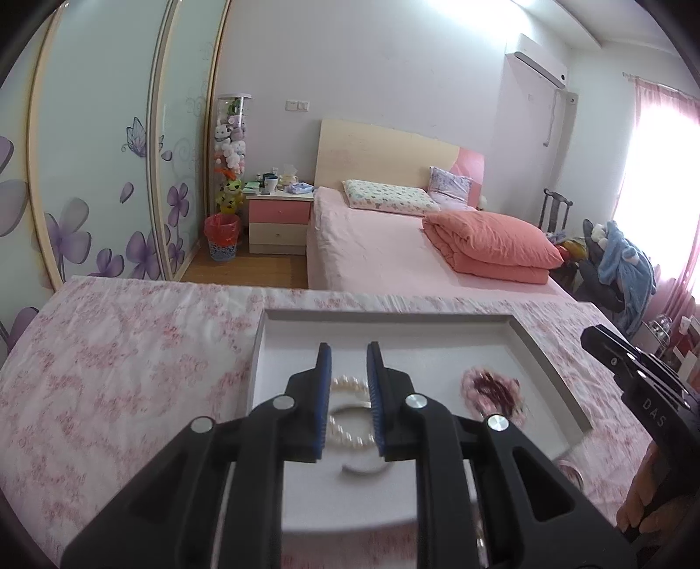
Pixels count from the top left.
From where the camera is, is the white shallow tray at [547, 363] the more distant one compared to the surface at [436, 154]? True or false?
False.
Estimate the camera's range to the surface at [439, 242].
Around 137.8 cm.
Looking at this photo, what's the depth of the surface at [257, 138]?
Around 176.5 cm.
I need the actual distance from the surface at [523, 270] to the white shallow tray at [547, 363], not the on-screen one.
Around 114.3 cm.
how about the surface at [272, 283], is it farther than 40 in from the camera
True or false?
True.
